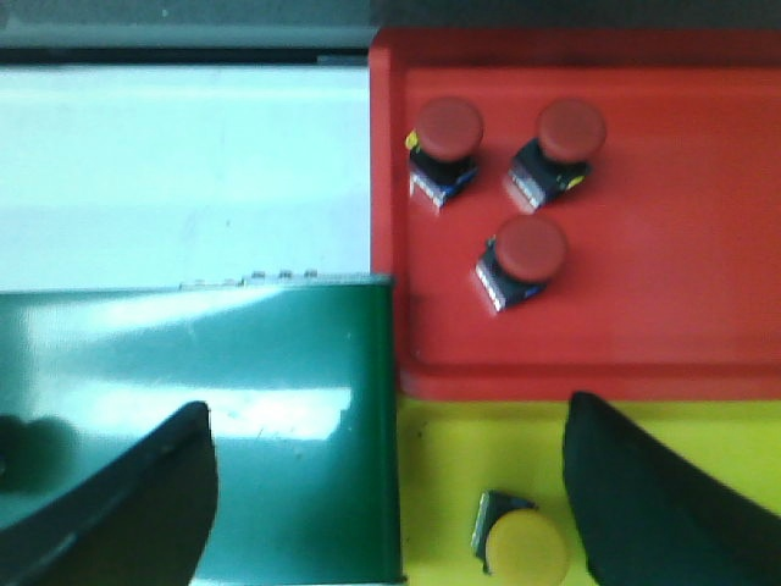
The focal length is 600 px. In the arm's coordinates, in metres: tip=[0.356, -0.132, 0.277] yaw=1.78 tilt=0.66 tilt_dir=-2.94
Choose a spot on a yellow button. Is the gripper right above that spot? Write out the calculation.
Yellow button: at (527, 554)
Going straight down, the gripper lands at: (399, 456)
Offset right in the image ≈ 0.057 m
Offset up in the image ≈ -0.043 m
Image right, in the arm's axes = (cos(yaw), sin(yaw)) = (cos(1.78), sin(1.78)) = (-0.208, 0.978)
Image up, in the arm's axes = (-sin(yaw), cos(yaw)) = (-0.978, -0.208)
Move = offset right * image right + offset up * image up = 0.057 * (-0.208, 0.978) + (-0.043) * (-0.978, -0.208) = (0.030, 0.065) m
Target = tip + move = (0.356, -0.132) + (0.030, 0.065) = (0.386, -0.067) m
Distance to move = sqrt(0.030^2 + 0.065^2) = 0.072 m
Lined up (within 0.02 m)? 0.072 >= 0.02, so no
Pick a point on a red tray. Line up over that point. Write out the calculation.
Red tray: at (663, 305)
Going straight down, the gripper lands at: (399, 456)
Offset right in the image ≈ 0.166 m
Offset up in the image ≈ 0.088 m
Image right, in the arm's axes = (cos(yaw), sin(yaw)) = (cos(1.78), sin(1.78)) = (-0.208, 0.978)
Image up, in the arm's axes = (-sin(yaw), cos(yaw)) = (-0.978, -0.208)
Move = offset right * image right + offset up * image up = 0.166 * (-0.208, 0.978) + 0.088 * (-0.978, -0.208) = (-0.121, 0.144) m
Target = tip + move = (0.356, -0.132) + (-0.121, 0.144) = (0.235, 0.012) m
Distance to move = sqrt((-0.121)^2 + 0.144^2) = 0.188 m
Lined up already (within 0.02 m)? 0.188 >= 0.02, so no
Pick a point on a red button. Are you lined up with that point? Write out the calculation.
Red button: at (448, 127)
Going straight down, the gripper lands at: (399, 456)
Offset right in the image ≈ 0.031 m
Offset up in the image ≈ 0.171 m
Image right, in the arm's axes = (cos(yaw), sin(yaw)) = (cos(1.78), sin(1.78)) = (-0.208, 0.978)
Image up, in the arm's axes = (-sin(yaw), cos(yaw)) = (-0.978, -0.208)
Move = offset right * image right + offset up * image up = 0.031 * (-0.208, 0.978) + 0.171 * (-0.978, -0.208) = (-0.174, -0.005) m
Target = tip + move = (0.356, -0.132) + (-0.174, -0.005) = (0.182, -0.137) m
Distance to move = sqrt((-0.174)^2 + (-0.005)^2) = 0.174 m
Lined up (within 0.02 m)? 0.174 >= 0.02, so no
